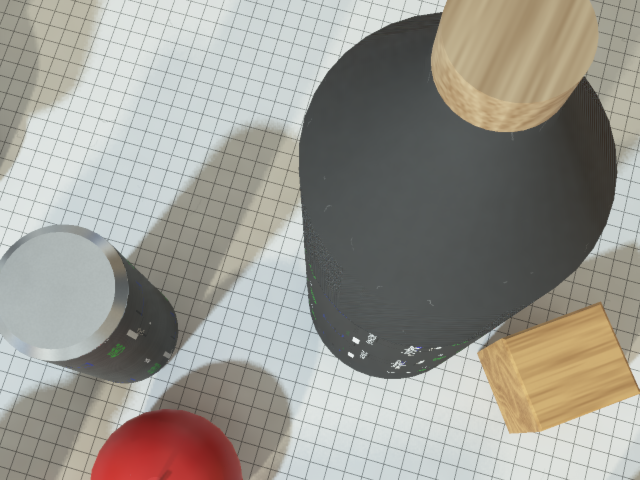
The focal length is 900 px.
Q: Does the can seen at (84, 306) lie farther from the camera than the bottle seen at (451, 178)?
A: Yes.
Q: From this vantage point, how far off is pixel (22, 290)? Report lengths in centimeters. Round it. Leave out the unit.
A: 34
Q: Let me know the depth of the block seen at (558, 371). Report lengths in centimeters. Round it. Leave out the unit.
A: 40
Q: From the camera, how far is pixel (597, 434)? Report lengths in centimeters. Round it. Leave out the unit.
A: 46
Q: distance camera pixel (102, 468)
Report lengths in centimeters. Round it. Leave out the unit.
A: 40
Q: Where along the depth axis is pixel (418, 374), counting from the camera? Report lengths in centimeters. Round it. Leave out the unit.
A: 46
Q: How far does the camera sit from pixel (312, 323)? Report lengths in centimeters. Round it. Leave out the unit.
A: 47
